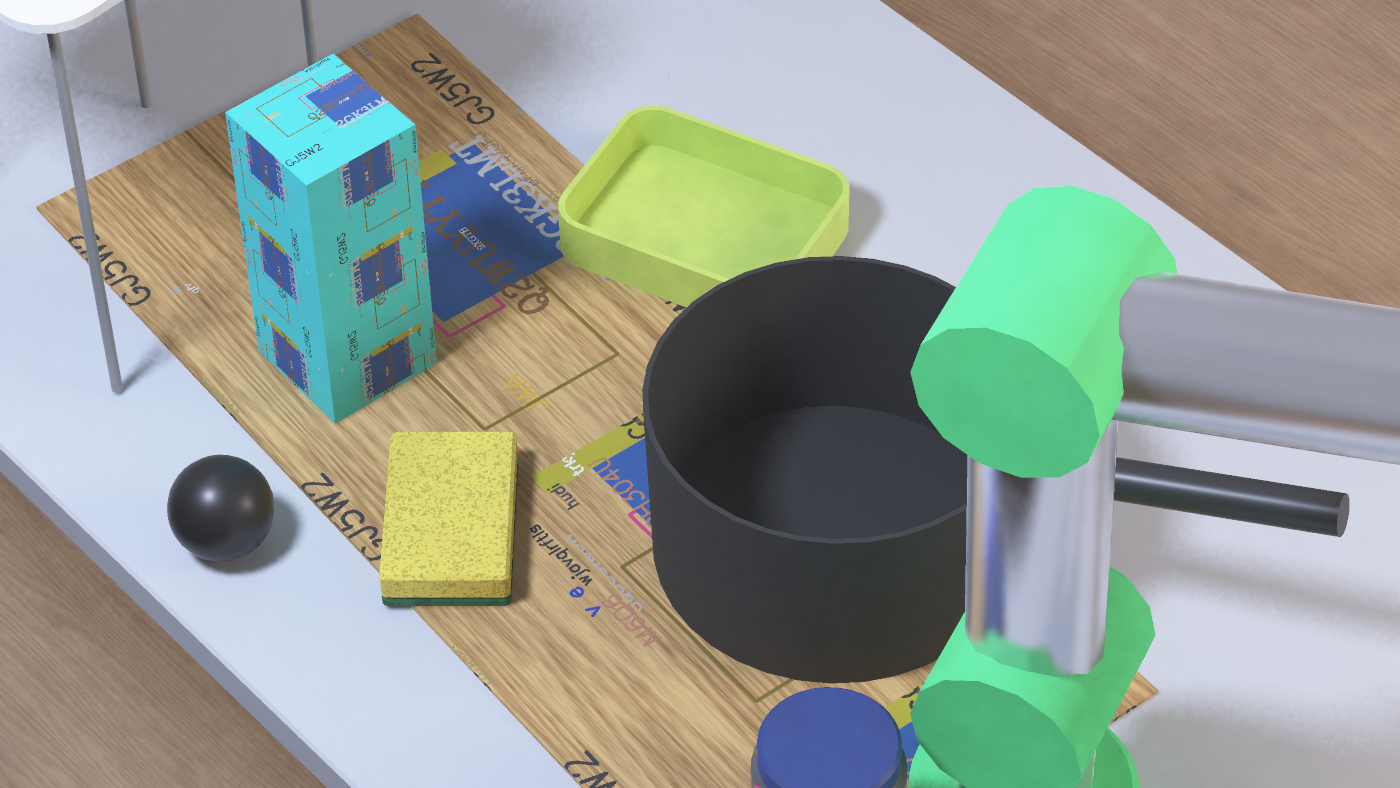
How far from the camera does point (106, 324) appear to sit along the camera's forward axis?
6.840 feet

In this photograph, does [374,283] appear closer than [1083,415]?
No

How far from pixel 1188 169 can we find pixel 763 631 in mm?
1275

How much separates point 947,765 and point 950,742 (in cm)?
1.8

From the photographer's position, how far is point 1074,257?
1632 mm

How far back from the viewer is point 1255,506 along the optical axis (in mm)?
1884

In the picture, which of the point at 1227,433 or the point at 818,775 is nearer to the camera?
the point at 1227,433

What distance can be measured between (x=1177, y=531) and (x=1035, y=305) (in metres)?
0.47

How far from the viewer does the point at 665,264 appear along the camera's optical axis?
2.15m

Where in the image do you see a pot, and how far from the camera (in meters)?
(842, 459), 2.080 meters

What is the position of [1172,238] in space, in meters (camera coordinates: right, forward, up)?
(0.271, 2.202, 0.089)

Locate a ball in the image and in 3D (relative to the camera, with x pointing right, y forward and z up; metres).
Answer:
(220, 508), at (-0.251, 2.005, -0.060)

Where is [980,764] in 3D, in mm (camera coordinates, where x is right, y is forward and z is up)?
(133, 1819, -176)

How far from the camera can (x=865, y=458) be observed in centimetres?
208.1

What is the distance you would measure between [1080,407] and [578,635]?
1.533 feet

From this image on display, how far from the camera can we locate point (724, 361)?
2.06 meters

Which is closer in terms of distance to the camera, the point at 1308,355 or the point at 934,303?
the point at 1308,355

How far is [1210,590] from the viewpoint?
6.640 feet

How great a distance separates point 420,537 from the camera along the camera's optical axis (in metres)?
2.02
